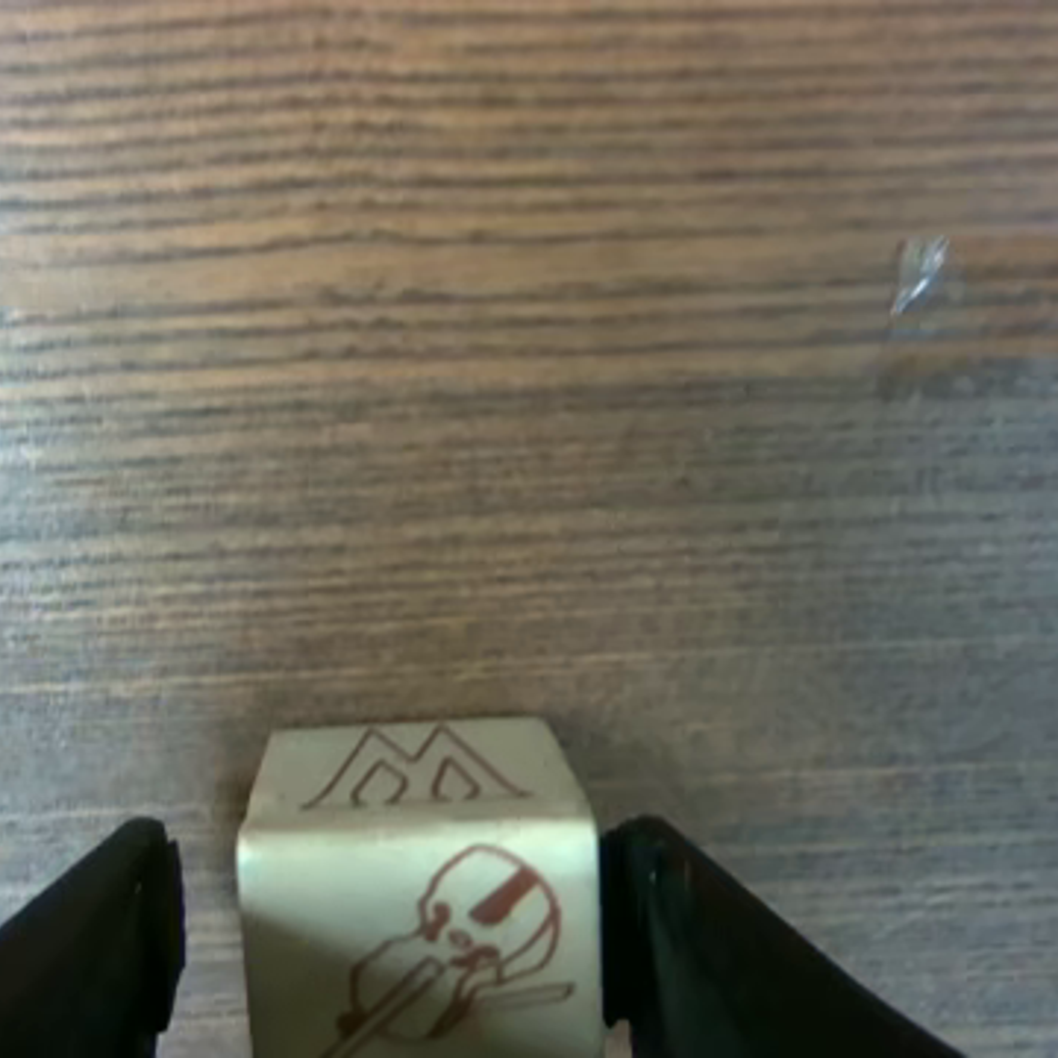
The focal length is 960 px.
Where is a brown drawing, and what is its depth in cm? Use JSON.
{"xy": [433, 980], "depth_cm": 8.1}
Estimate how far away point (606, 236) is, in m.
0.104
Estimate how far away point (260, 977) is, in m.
0.081
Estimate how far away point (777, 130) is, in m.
0.103
